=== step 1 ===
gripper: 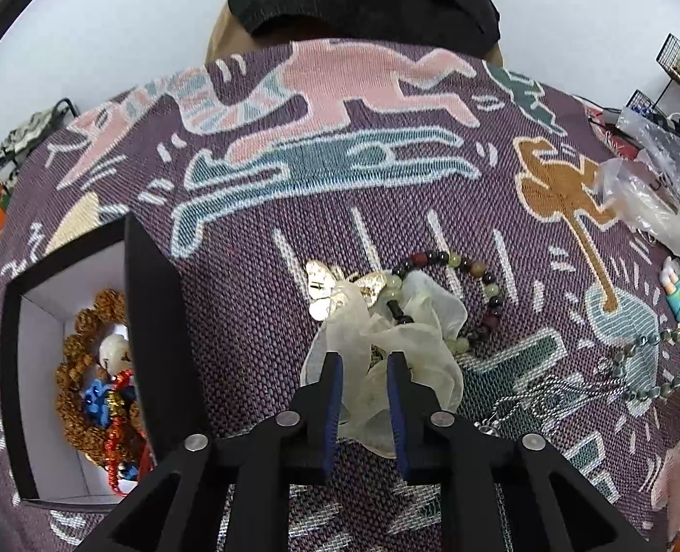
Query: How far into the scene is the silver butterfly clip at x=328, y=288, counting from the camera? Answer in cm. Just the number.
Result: 15.2
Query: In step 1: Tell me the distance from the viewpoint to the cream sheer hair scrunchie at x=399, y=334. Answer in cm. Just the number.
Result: 12.9
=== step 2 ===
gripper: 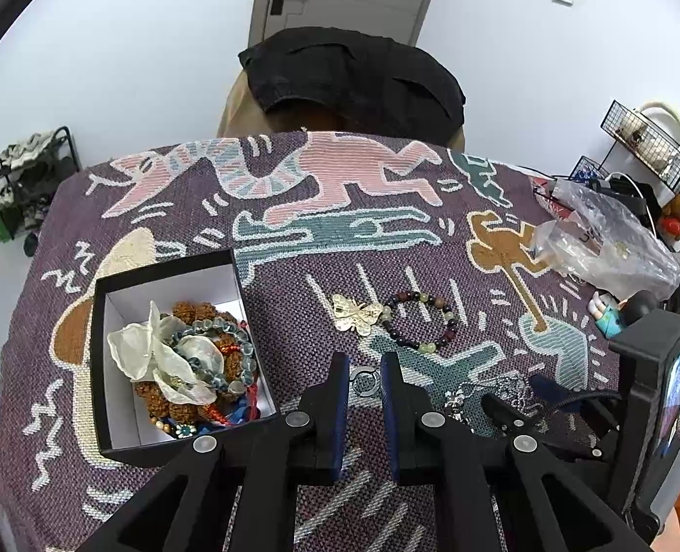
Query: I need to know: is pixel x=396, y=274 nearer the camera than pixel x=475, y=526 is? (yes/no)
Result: No
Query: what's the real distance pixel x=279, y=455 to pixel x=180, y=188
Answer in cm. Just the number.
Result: 33.7
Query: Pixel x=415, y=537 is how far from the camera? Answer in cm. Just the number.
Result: 13.5
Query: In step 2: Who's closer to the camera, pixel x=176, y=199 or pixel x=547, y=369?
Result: pixel x=547, y=369
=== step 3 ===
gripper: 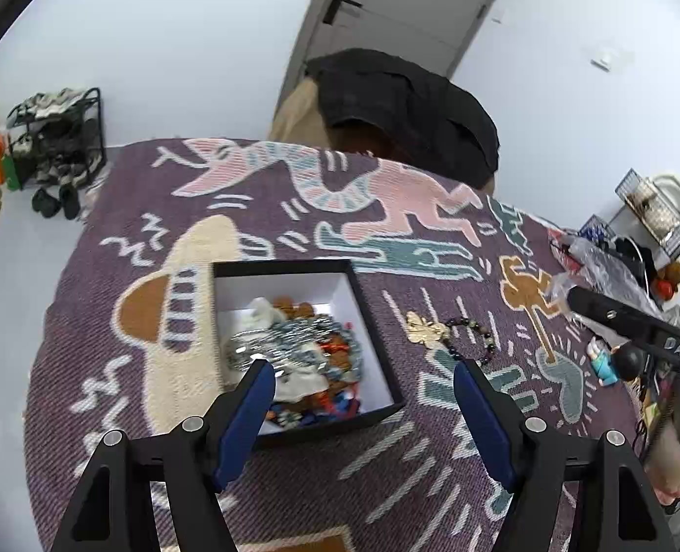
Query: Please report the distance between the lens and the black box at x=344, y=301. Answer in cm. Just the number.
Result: 23.3
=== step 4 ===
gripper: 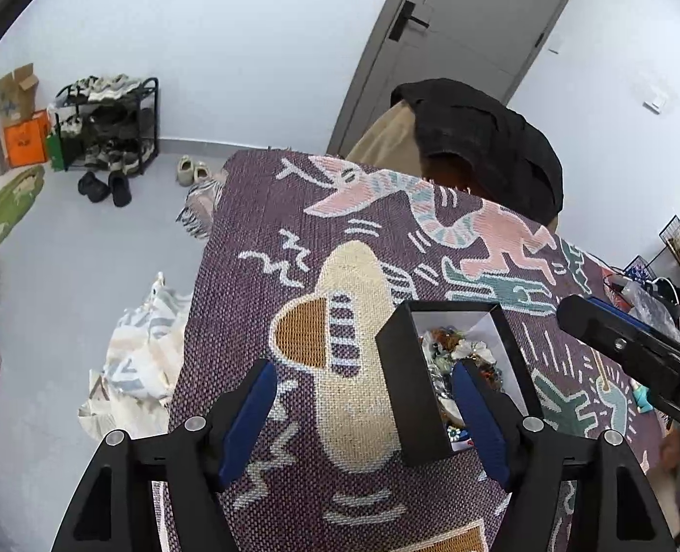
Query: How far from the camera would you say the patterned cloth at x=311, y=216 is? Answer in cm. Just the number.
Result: 33.0
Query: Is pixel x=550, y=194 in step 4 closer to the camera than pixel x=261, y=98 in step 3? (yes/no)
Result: Yes
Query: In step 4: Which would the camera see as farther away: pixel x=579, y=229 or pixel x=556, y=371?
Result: pixel x=579, y=229
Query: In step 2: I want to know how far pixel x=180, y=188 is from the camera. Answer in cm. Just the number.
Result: 31.1
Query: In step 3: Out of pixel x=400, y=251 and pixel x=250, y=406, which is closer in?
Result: pixel x=250, y=406
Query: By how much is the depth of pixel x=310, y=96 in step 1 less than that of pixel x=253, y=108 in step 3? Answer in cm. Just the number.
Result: 113.5
